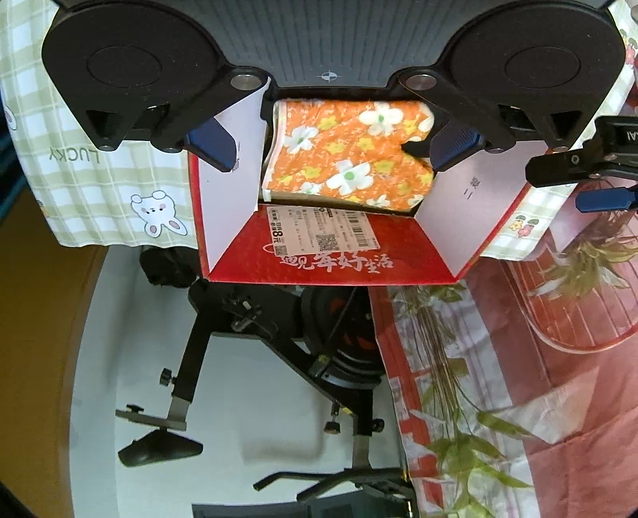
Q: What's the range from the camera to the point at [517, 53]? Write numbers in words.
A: four centimetres
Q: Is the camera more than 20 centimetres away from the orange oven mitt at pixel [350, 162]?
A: yes
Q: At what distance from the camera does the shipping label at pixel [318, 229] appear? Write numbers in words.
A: thirty-six centimetres
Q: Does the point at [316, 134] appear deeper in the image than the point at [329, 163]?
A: no
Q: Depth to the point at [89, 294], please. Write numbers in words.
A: forty-six centimetres
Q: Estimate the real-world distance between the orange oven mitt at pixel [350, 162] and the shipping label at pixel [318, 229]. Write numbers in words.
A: nine centimetres
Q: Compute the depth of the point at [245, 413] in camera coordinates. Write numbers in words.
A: ninety-five centimetres
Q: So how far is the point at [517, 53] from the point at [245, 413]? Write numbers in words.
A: one hundred twenty centimetres
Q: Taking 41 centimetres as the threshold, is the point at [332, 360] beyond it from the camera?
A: yes
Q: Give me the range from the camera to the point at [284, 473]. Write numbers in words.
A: eighty centimetres
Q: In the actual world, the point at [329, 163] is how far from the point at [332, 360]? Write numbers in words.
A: eighty centimetres
